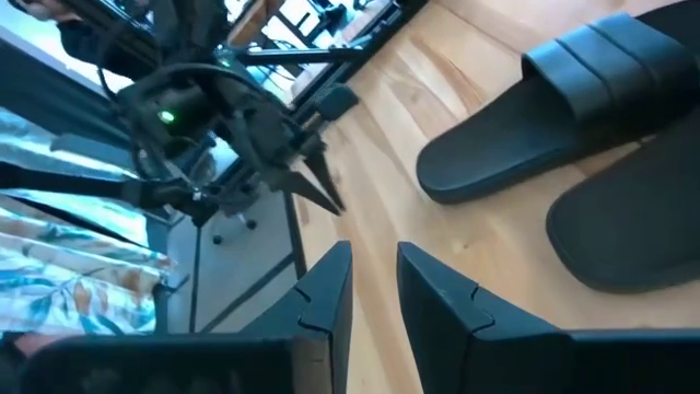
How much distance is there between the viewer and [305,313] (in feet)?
0.208

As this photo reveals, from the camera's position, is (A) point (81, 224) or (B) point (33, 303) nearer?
(B) point (33, 303)

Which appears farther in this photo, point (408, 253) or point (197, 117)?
point (197, 117)

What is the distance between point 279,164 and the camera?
1.173 ft

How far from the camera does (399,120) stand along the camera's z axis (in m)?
0.505

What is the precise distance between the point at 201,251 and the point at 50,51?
194.3cm

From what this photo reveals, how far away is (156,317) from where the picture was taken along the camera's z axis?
2.510 meters

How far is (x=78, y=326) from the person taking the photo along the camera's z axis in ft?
6.608

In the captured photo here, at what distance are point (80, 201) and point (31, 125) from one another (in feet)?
2.376

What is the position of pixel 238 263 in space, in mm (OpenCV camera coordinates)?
(-714, 431, 2319)

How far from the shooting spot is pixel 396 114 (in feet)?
1.691

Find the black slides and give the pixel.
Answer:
[569,109]

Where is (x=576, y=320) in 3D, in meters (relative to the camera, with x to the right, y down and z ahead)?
(0.167, 0.091, 0.260)

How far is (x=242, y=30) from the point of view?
151.7 centimetres

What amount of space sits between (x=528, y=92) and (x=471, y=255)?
168mm

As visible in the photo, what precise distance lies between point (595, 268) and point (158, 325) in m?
2.812

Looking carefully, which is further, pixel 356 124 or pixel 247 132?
pixel 356 124

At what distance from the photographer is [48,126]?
2.790m
